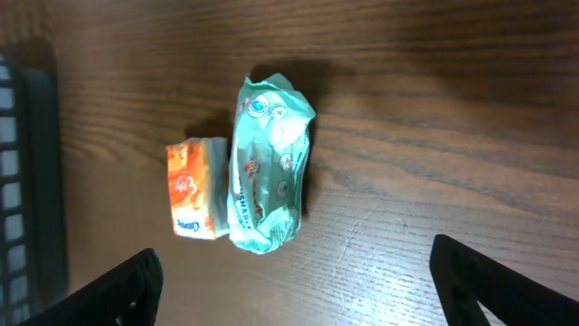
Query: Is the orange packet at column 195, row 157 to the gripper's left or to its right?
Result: Left.
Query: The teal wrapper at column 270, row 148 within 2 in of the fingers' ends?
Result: No.
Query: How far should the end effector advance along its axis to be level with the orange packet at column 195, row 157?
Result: Approximately 4.8 in.
